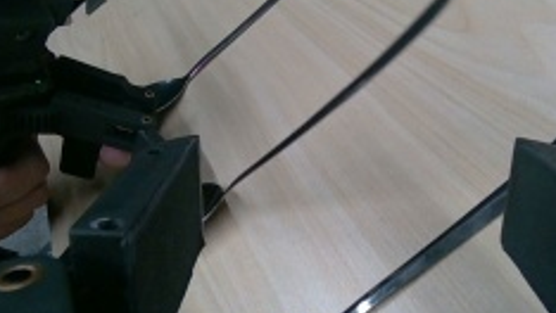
Which of these two is further from the camera: point (108, 84), point (15, 27)?
Point (108, 84) is the farther one.
Depth of point (383, 55) from the viewer?
Around 23.2 centimetres.
Which has more distance from the camera: point (86, 129) or point (122, 304)?
Point (86, 129) is further.
What's the camera depth reading for point (207, 271)?
Roughly 22.7 centimetres.
How far is point (383, 55) to point (15, 27)?
15.7 centimetres or so.
Compute the depth of point (207, 81) in camera coordinates.
It's 30.1 centimetres away.
Point (122, 304) and point (207, 81): distance?
My estimate is 24.1 centimetres.
What is the Euclidean distance between point (207, 271) and point (86, 129)?
approx 9.4 centimetres
